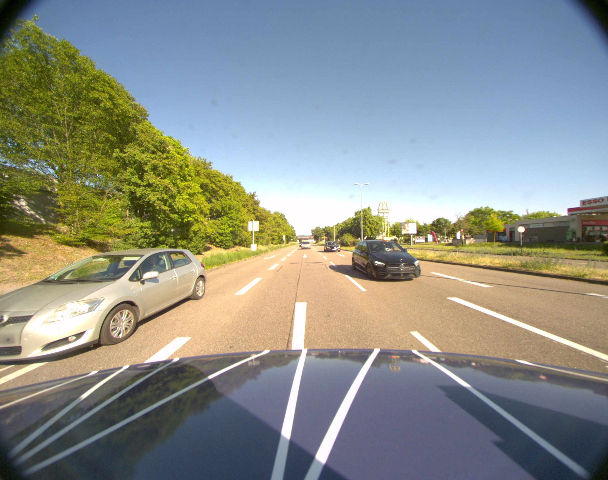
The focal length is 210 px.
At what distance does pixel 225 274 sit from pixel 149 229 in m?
6.23

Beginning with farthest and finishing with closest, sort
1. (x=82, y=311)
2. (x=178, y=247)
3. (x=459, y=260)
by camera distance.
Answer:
1. (x=178, y=247)
2. (x=459, y=260)
3. (x=82, y=311)

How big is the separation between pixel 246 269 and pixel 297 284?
636 centimetres

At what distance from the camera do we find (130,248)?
1287 centimetres

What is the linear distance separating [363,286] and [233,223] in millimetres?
24156

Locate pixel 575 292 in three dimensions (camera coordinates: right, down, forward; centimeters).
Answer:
(773, 144, 611)

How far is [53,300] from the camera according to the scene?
322cm

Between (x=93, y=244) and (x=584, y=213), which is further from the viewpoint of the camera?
(x=584, y=213)

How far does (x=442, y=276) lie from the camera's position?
9.10m

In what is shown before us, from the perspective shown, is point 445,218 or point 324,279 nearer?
point 324,279

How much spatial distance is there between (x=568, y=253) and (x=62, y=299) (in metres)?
34.9

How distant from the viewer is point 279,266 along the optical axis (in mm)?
14721

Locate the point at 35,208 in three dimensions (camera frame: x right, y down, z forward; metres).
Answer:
(-34.81, -4.31, 27.51)

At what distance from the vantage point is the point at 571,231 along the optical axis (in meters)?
32.6

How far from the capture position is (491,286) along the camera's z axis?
711cm

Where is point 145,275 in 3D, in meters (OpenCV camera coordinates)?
(-3.61, 0.75, 4.81)

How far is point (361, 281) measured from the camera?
8.59 m

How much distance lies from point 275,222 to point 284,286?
64.1m

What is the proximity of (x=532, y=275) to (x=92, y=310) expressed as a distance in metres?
13.0

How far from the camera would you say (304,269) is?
41.1ft

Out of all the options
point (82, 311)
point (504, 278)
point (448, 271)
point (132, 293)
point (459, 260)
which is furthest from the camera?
point (459, 260)

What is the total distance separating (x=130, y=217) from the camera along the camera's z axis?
13.6m

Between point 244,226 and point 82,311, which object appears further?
point 244,226
